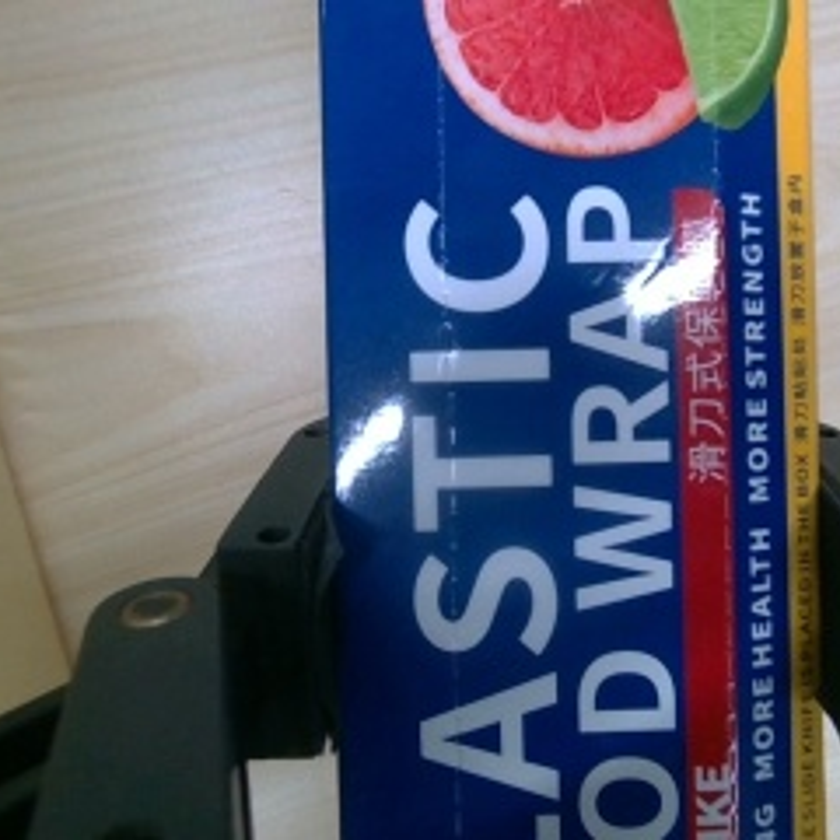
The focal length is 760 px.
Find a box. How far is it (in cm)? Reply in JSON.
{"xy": [568, 435], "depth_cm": 8.0}
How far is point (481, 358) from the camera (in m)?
0.079
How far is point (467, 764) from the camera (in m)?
0.079
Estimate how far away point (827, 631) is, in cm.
8.1
